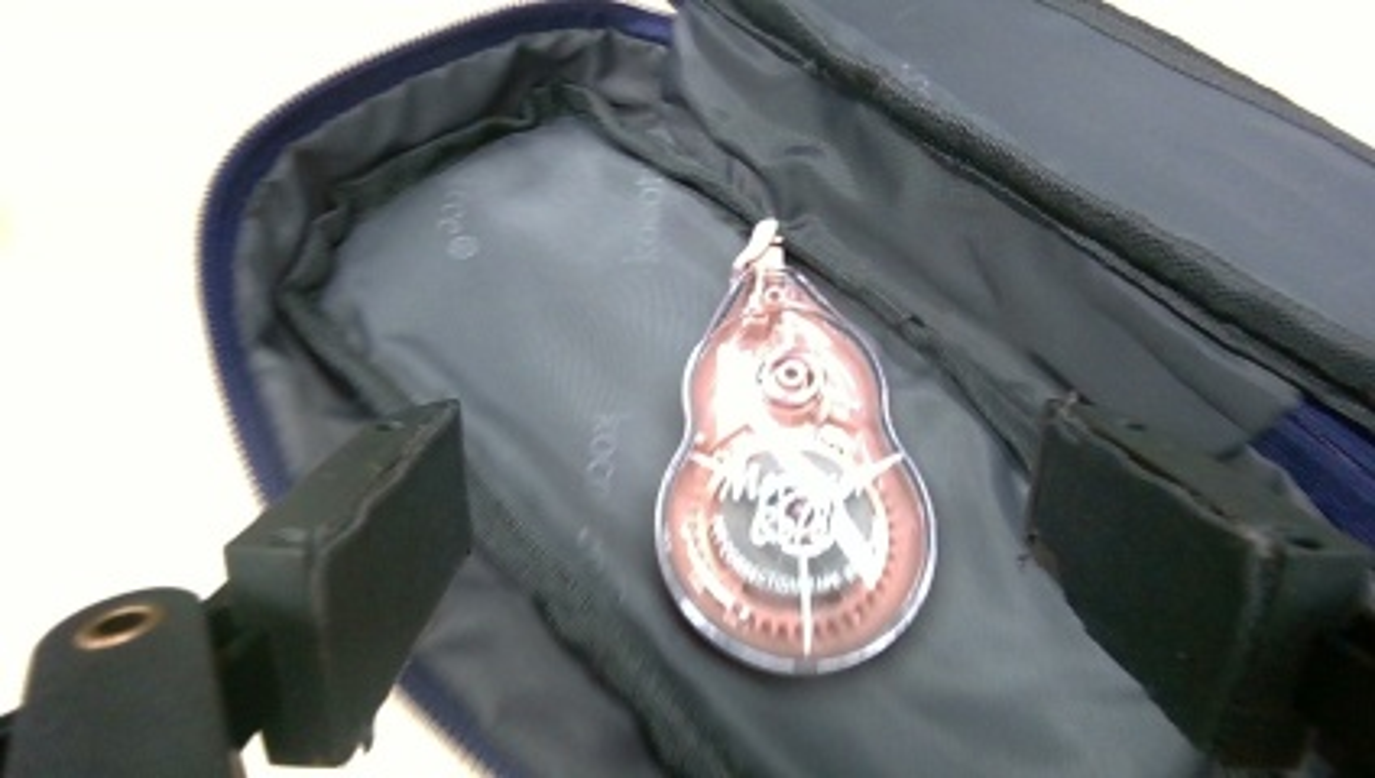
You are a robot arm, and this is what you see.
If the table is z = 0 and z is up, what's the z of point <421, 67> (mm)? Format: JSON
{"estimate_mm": 32}

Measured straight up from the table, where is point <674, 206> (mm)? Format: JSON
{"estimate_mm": 0}

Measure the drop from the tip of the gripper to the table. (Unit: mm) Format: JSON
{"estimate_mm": 38}

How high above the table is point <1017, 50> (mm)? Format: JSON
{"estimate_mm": 18}

